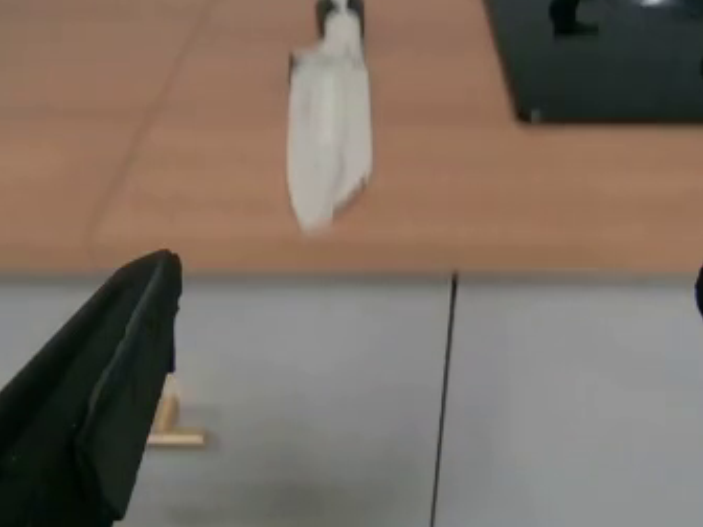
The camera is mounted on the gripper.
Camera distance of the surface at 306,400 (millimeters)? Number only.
365
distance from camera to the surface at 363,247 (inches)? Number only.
11.6
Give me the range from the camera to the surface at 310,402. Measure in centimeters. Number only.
36.7
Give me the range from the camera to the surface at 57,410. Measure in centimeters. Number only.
8.5
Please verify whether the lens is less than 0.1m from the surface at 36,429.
yep
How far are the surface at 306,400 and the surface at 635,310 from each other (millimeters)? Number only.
172
